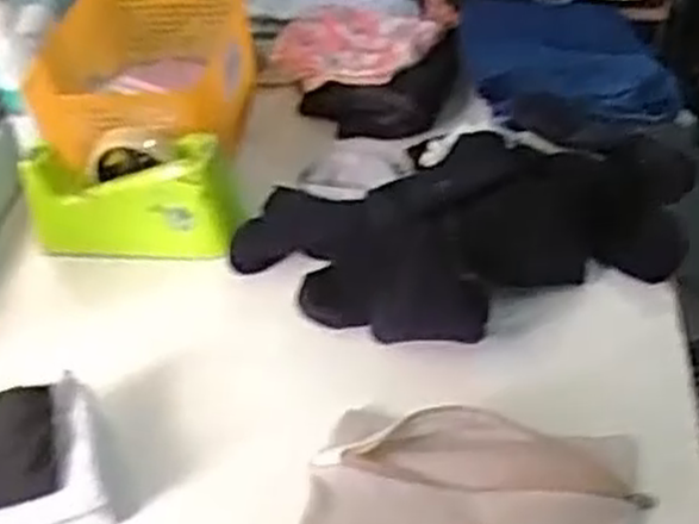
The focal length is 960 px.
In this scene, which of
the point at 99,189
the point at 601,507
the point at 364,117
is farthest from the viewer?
the point at 364,117

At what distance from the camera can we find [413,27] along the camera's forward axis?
119.3 centimetres

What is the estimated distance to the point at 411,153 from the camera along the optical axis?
3.407 ft

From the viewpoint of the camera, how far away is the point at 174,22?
4.018ft

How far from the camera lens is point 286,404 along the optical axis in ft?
2.789

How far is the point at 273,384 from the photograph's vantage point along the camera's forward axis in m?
0.862

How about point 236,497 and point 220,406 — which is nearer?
point 236,497

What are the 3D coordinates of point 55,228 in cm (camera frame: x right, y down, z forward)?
(-28.0, -3.0, 97.7)

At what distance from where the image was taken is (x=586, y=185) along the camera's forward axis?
0.906 m

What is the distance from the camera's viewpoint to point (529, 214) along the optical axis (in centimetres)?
89.1

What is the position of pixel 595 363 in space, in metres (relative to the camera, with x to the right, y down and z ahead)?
(0.213, 0.088, 0.807)

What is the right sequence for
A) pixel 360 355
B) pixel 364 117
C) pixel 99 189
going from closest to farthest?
pixel 360 355 → pixel 99 189 → pixel 364 117

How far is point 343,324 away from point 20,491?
298 mm

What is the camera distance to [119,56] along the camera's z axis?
1287mm

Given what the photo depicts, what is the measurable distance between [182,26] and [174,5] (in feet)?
0.134

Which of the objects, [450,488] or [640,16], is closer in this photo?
[450,488]

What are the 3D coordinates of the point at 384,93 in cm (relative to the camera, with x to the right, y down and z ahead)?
(4.1, -18.7, 110.1)

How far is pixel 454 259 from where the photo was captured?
87.9 centimetres

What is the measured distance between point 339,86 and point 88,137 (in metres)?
0.275

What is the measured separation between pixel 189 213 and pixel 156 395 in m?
0.196

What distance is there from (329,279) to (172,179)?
17.7 cm

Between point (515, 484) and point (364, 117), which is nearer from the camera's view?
point (515, 484)

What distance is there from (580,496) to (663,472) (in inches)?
3.19
